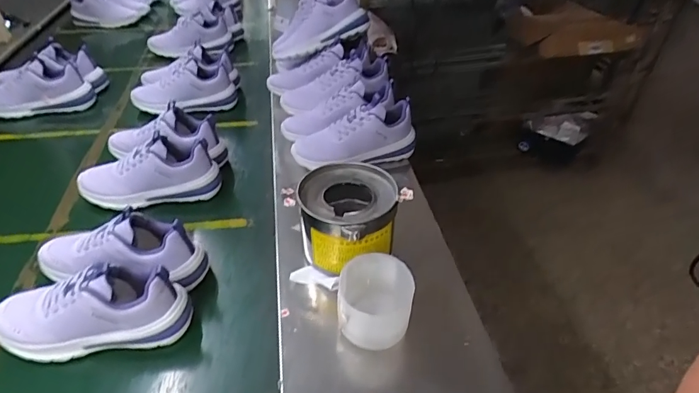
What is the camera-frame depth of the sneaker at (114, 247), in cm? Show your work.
Opposite edges: (38, 250), (209, 263)
Physical size across the view ≈ 24.9 cm
Apparent size = √((209 − 38)² + (263 − 250)²) = 171 px
Focal length ≈ 430 px
Distance = focal length × physical size / apparent size = 430 × 24.9 / 171 = 62.6 cm
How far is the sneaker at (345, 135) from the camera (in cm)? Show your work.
Opposite edges: (290, 151), (415, 129)
Physical size across the view ≈ 24.4 cm
Apparent size = √((415 − 290)² + (151 − 129)²) = 127 px
Distance = focal length × physical size / apparent size = 430 × 24.4 / 127 = 82.6 cm
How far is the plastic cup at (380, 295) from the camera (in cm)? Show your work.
Opposite edges: (376, 252), (376, 350)
Physical size across the view ≈ 12.4 cm
Apparent size = 350 − 252 = 98 px
Distance = focal length × physical size / apparent size = 430 × 12.4 / 98 = 54.4 cm
